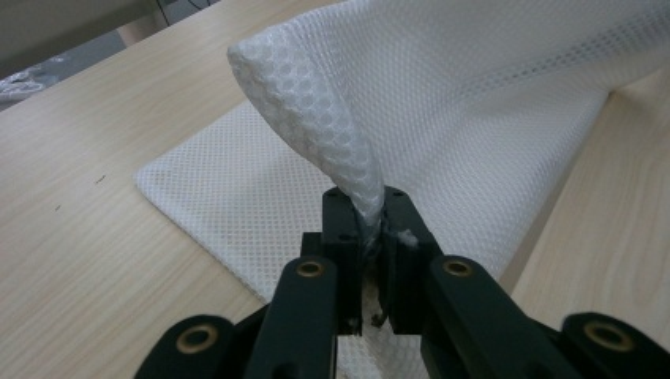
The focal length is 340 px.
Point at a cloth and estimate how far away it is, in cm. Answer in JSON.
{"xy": [433, 97], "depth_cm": 21.3}
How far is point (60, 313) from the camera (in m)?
0.19
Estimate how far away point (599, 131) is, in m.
0.24
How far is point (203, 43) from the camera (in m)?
0.41
